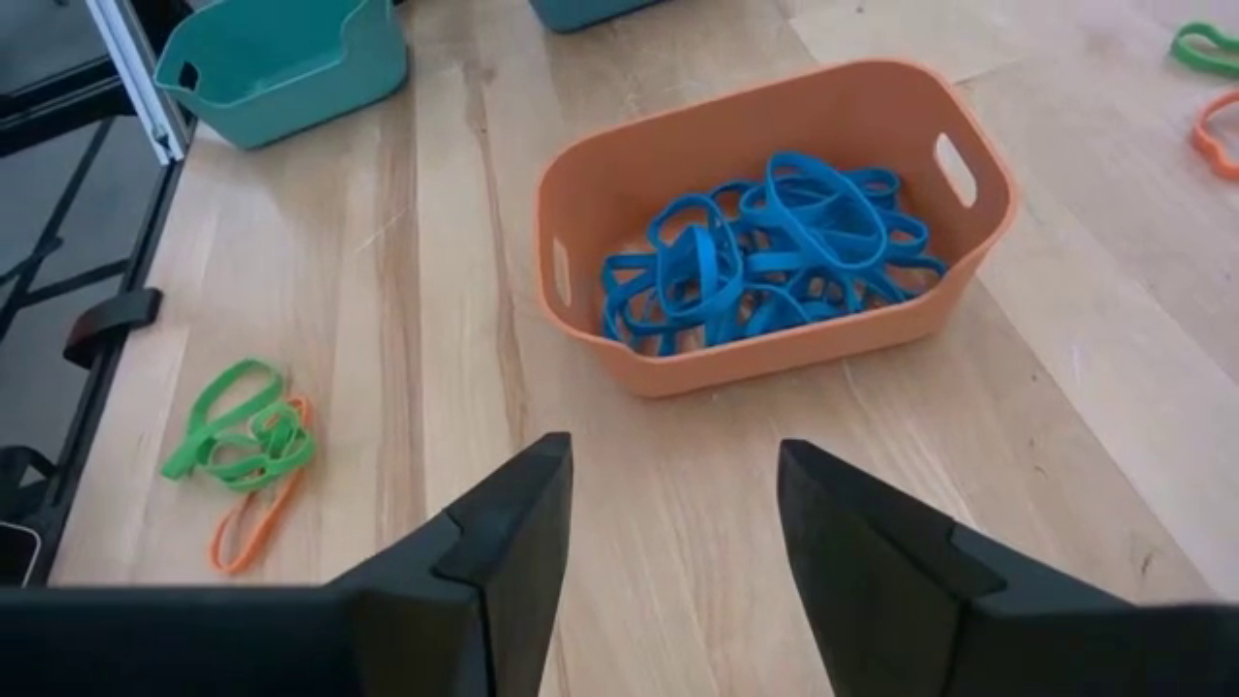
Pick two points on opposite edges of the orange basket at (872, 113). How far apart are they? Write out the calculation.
Real size ≈ 10.9 cm
Opposite edges: (740, 91), (808, 362)
Apparent size = √((808 - 740)² + (362 - 91)²) = 279 px
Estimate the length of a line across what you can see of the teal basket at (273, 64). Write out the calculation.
Real size ≈ 15.7 cm
Opposite edges: (155, 74), (405, 74)
Apparent size = 405 - 155 = 250 px
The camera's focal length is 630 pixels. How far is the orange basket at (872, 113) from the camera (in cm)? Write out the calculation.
Depth = focal length · real size / apparent size = 630 · 10.9 / 279 = 24.6 cm
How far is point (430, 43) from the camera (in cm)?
45.2
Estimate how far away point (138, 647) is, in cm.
3.5
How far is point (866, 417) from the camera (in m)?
0.224
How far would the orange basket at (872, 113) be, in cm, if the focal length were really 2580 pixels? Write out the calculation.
Depth = focal length · real size / apparent size = 2580 · 10.9 / 279 = 100.8 cm
